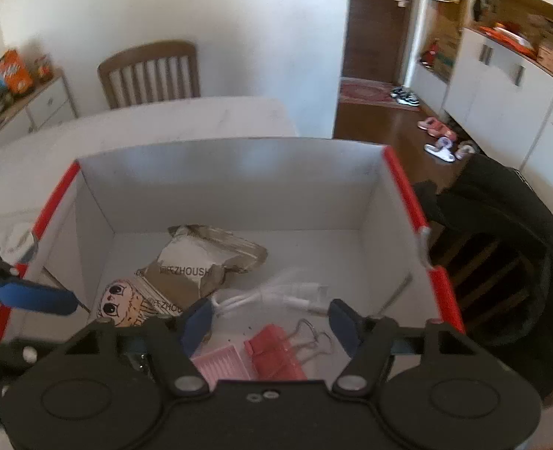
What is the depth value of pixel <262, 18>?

0.870 m

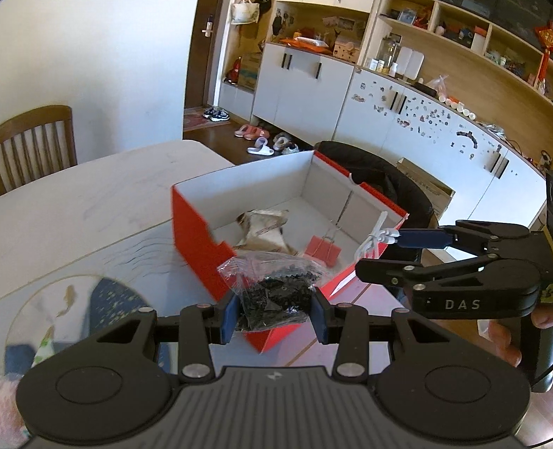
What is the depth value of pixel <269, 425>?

0.041 m

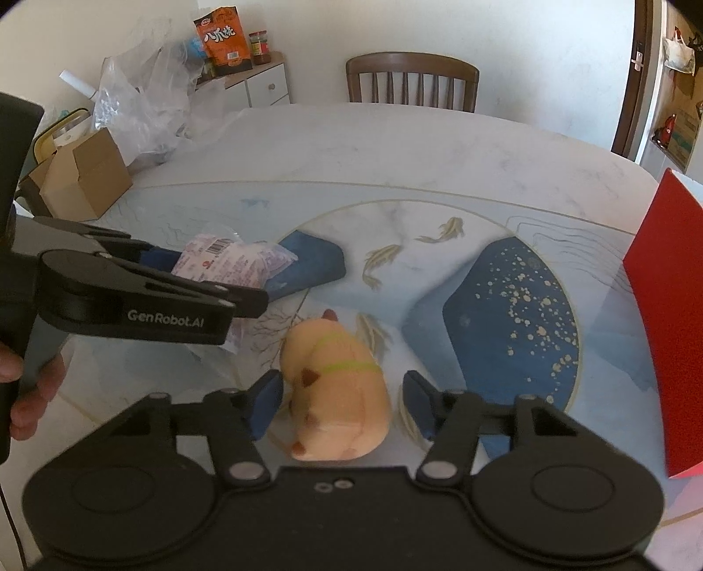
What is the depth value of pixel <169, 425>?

0.068 m

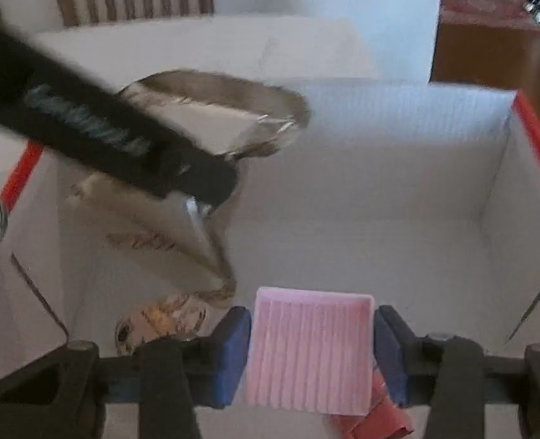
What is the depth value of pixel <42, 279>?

0.246 m

